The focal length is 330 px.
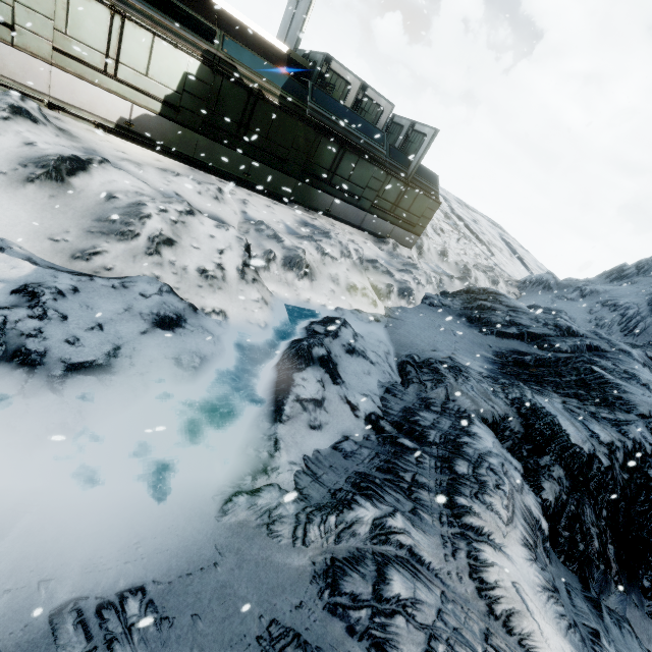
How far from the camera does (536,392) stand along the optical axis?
740cm

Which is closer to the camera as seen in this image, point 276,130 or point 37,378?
point 37,378

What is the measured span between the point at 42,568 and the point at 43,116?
8.99 m

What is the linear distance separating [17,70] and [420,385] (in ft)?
40.6

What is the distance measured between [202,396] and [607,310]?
26671 mm

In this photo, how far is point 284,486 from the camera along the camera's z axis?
415 centimetres

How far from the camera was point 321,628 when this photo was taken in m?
2.86

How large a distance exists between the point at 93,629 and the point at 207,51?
1255cm

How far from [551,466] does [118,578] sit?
6486 millimetres

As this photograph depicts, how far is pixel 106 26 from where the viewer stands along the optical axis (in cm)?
813

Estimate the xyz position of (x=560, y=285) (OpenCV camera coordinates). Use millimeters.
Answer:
(17783, -3047, 24688)

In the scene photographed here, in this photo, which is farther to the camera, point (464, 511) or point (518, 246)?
point (518, 246)

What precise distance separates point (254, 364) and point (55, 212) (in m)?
4.63

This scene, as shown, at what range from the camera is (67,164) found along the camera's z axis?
6.49 meters

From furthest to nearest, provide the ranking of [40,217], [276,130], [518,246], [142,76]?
[518,246], [276,130], [142,76], [40,217]

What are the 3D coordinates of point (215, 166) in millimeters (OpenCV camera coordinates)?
(-3727, -5376, 10992)

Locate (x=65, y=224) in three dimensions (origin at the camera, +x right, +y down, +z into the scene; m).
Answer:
(-4.79, -1.86, 6.00)

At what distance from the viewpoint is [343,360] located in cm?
729

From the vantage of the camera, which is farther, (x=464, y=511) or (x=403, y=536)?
(x=464, y=511)

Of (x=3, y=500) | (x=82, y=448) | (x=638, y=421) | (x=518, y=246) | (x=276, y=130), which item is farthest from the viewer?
(x=518, y=246)

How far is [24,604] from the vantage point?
8.24 ft

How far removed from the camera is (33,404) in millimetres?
3725

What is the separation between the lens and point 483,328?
11742mm
